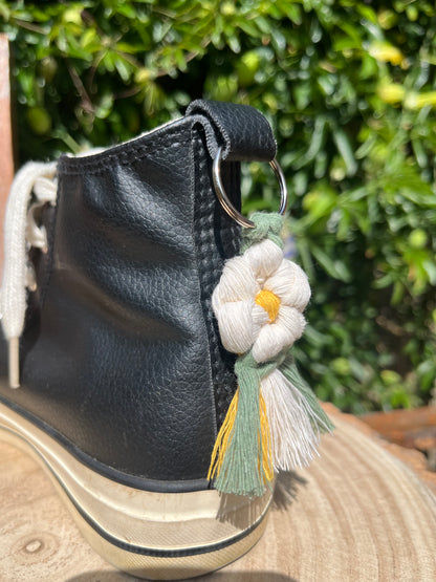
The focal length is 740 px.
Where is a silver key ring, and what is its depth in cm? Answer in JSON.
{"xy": [225, 197], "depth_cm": 23.0}
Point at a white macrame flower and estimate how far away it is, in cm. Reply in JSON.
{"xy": [261, 302], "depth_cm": 23.3}
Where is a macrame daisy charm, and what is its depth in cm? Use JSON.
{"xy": [263, 366], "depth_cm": 23.9}
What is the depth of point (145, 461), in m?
0.244
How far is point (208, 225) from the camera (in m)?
0.238
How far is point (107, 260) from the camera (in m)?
0.254
